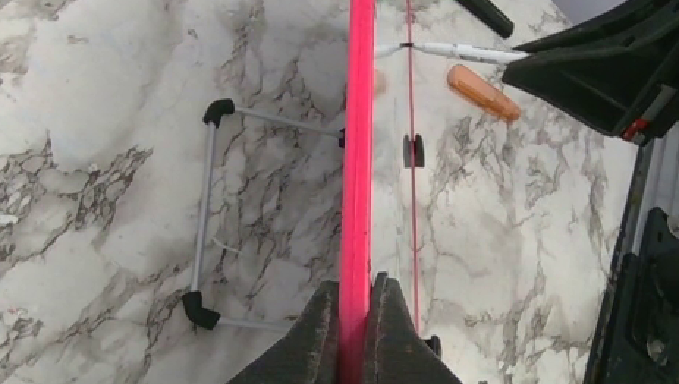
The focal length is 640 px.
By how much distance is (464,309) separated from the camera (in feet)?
1.579

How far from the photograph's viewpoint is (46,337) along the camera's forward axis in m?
0.325

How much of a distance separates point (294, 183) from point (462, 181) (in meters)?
0.169

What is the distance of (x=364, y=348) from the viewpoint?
0.325ft

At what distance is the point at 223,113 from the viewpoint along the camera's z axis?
0.438 metres

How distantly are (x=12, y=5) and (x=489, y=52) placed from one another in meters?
0.292

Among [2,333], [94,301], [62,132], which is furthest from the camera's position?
[62,132]

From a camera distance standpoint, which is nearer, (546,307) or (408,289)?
(408,289)

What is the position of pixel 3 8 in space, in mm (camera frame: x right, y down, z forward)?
(-196, -108, 390)

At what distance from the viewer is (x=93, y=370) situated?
0.329 m

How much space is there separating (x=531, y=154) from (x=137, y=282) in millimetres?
404

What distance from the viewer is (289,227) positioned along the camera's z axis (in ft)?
1.406

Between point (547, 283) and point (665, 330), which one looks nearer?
point (547, 283)

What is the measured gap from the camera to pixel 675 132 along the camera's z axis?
79.0 cm

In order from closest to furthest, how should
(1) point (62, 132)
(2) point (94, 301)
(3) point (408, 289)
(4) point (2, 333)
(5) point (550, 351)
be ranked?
(4) point (2, 333), (2) point (94, 301), (1) point (62, 132), (3) point (408, 289), (5) point (550, 351)

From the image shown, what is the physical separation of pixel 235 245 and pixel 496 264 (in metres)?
0.231

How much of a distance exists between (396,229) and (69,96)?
23.7cm

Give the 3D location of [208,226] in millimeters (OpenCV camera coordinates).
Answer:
(-79, 22, 398)

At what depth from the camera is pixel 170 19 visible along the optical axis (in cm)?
45.1

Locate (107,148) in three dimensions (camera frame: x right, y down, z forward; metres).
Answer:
(-0.136, -0.025, 0.386)

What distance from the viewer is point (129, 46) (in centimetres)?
42.4

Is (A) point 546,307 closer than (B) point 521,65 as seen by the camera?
No

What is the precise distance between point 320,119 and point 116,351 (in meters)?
0.226
